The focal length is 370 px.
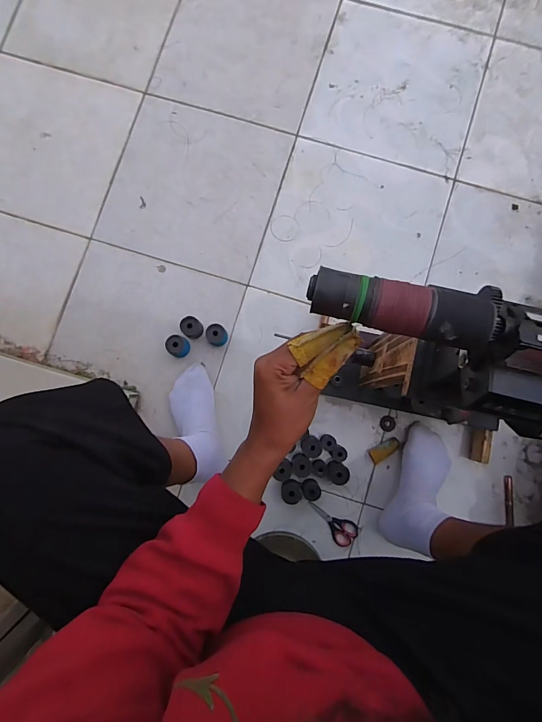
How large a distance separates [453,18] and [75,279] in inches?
45.32

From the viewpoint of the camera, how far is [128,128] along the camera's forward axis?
0.919m

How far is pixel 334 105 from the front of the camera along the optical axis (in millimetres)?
920

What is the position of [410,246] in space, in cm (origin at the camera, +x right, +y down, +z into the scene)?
(33.2, -27.4, 88.3)

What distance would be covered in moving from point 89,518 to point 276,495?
0.476 metres

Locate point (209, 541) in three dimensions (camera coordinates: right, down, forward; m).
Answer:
(-0.064, 0.189, 0.387)

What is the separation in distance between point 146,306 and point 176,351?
14.0 cm

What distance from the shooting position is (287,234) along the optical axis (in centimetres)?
90.0

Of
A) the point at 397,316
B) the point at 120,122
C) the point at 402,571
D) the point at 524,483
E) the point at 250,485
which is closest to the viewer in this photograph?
the point at 397,316

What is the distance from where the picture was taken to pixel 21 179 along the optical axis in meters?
0.915

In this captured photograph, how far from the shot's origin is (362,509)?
0.837 metres

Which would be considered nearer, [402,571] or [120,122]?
[402,571]

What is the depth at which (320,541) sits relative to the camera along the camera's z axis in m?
0.830

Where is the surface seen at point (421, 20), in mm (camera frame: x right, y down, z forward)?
(380, -859, 934)

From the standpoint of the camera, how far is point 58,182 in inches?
35.82

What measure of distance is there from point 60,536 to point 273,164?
2.878 ft

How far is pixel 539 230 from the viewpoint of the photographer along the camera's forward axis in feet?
2.892

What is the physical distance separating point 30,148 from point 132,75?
1.030 feet

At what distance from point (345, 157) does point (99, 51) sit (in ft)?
2.258

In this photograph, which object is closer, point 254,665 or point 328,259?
point 254,665

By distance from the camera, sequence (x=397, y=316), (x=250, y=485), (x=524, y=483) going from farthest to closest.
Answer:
(x=524, y=483)
(x=250, y=485)
(x=397, y=316)

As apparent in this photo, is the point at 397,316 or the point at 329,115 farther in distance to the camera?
the point at 329,115

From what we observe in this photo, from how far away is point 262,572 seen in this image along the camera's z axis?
1.730 ft
